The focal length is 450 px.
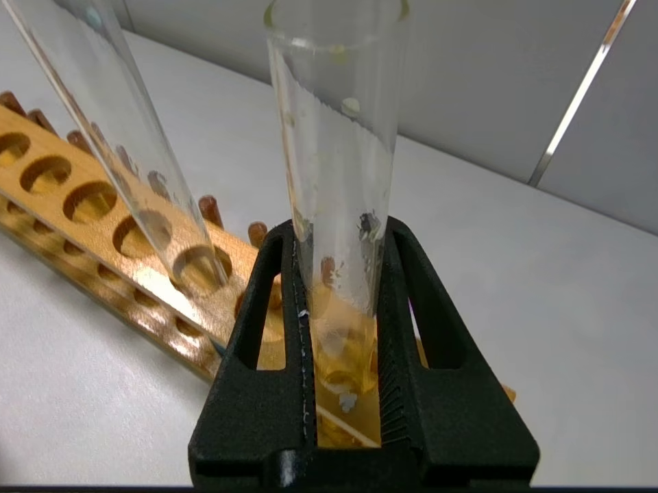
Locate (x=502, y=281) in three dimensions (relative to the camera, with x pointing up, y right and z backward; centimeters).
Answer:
(-2.0, 9.8, -26.1)

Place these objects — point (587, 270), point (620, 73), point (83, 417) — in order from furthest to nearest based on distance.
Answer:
1. point (587, 270)
2. point (620, 73)
3. point (83, 417)

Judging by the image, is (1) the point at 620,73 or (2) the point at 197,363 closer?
(2) the point at 197,363

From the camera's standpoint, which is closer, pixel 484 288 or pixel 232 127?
pixel 484 288

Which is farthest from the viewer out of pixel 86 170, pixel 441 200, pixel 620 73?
pixel 441 200

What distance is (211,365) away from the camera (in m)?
0.212

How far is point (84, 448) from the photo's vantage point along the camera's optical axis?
7.87 inches

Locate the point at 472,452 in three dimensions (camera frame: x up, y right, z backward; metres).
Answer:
(-0.034, 0.024, -0.075)

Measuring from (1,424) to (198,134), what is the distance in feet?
0.747

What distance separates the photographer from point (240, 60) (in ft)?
1.264

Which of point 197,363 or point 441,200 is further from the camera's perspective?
point 441,200

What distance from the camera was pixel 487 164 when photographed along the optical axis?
0.316 meters

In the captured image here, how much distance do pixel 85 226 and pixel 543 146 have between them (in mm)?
259

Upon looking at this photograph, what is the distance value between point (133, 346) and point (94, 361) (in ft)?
0.068

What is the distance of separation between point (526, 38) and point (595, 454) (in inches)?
8.23

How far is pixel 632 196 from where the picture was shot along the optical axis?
27.4 centimetres

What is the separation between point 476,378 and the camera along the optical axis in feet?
0.288

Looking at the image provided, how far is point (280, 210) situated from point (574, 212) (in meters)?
0.187

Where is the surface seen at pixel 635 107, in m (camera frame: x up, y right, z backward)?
(0.071, 0.157, -0.240)

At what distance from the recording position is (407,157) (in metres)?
0.323

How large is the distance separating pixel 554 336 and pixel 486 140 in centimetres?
13.4

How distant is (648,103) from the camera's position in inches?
9.27

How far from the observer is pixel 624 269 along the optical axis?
0.268 metres
